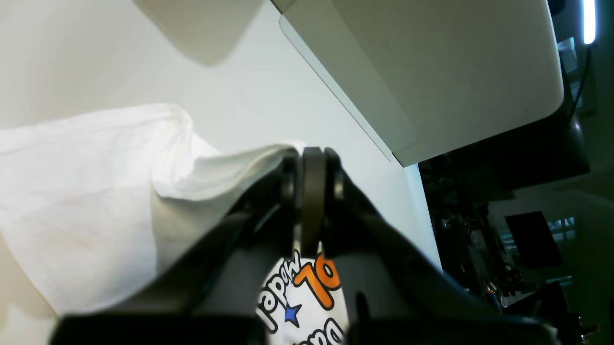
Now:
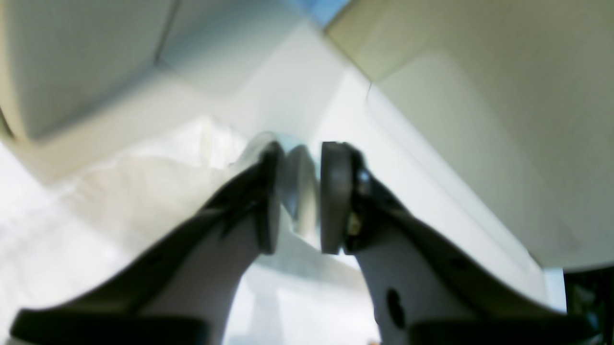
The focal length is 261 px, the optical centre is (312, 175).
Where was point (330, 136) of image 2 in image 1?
[275, 27]
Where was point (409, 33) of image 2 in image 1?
out of view
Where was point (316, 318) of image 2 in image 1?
[278, 104]
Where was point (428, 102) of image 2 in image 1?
[332, 14]
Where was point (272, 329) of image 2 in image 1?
[256, 97]
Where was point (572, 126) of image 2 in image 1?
[407, 25]
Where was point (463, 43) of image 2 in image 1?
out of view
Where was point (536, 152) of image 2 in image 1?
[394, 47]
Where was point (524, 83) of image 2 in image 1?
out of view
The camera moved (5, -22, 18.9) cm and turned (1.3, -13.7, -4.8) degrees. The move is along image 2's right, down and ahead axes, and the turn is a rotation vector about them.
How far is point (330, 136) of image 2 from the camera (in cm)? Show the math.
Same point in image 1: (275, 27)
Lens distortion: small
Without the rotation = (275, 27) rotated by (-1.3, 13.7, 4.8) degrees = (350, 35)
Shift in y = 35 - 136 = -101 px
Pixels from centre = 35 - 175 = -140 px
Depth = (focal length * move down - pixels from centre * move ahead) / shift = (261 * (-22) - (-140) * 18.9) / (-101) = (-5742 - (-2646)) / (-101) = -3096 / (-101) = 30.7 cm
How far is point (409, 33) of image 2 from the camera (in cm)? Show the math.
Same point in image 1: out of view, so can't triangulate
Depth ≈ 27.5 cm
